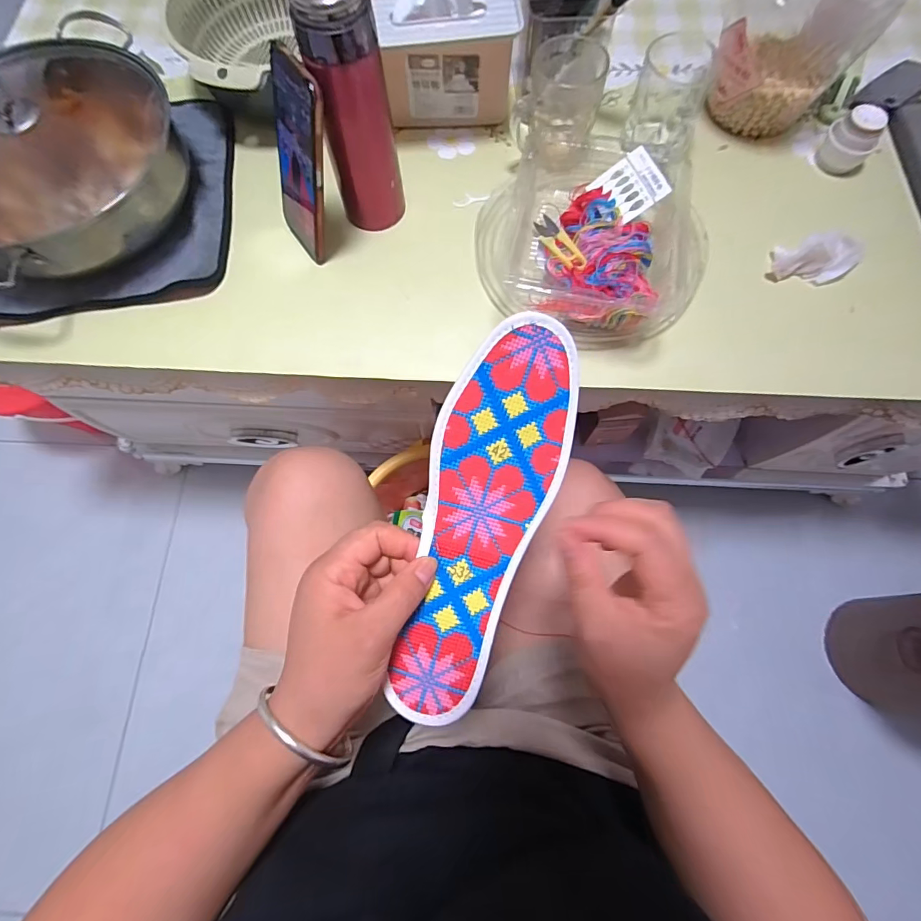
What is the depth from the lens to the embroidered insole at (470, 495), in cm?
27.3
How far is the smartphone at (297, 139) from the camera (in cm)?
42.9
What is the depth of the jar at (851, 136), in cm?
49.2
